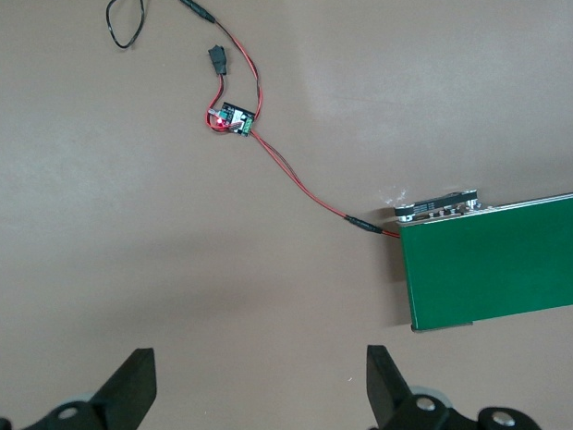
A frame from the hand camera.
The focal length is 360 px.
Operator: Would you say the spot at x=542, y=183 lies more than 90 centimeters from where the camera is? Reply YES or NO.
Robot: NO
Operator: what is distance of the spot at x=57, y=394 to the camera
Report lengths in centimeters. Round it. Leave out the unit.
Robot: 59
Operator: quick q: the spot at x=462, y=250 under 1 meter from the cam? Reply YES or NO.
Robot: YES
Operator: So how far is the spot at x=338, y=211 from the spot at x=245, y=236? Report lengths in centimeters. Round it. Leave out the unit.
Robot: 15
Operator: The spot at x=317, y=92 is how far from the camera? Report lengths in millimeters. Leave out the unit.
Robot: 520
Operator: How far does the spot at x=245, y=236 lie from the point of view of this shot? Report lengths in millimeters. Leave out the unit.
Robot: 551
